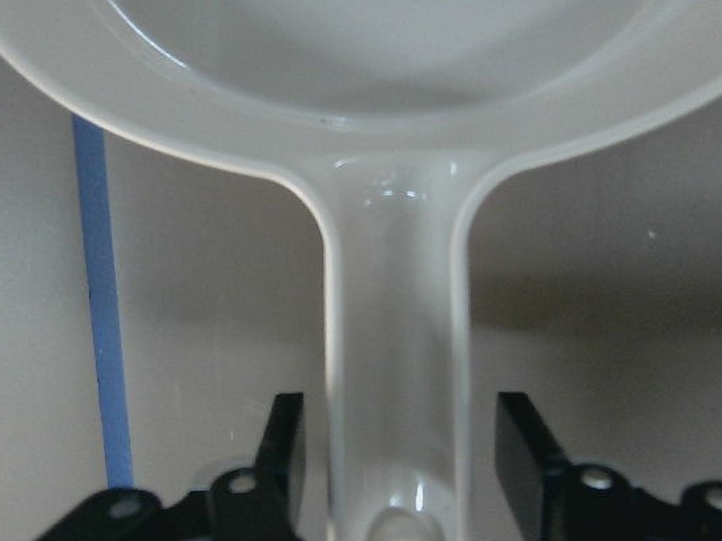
does the dustpan at pixel 395,231 sit further than 21 cm away from the lens
no
how far behind the surface at 670,110, depth-wise, is the surface at 52,499? Use cm.
Subtracting the depth of the surface at 670,110 from that of the surface at 52,499 gives 7.1 cm.
Range to the surface at 358,535? Use cm.
Along the camera's viewing axis, the surface at 358,535 is 15.8 cm out.
From this vantage point, how far off is the surface at 673,160? Use cm.
The distance from the camera to the surface at 673,160 comes out to 18.8 cm.
Is the surface at 576,202 in excess of 8.4 cm from the lens?
yes
Under 8 cm from the camera, the surface at 56,309?
no
